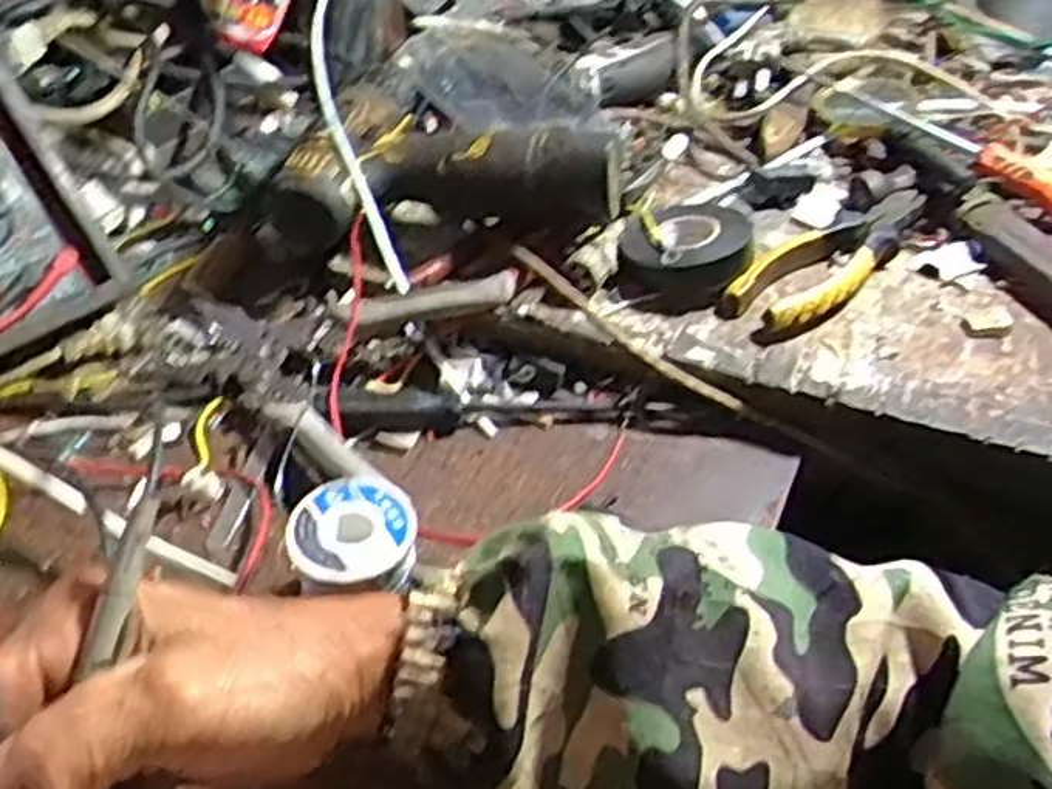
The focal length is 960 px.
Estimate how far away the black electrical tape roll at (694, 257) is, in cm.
54.9
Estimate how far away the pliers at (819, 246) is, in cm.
55.3
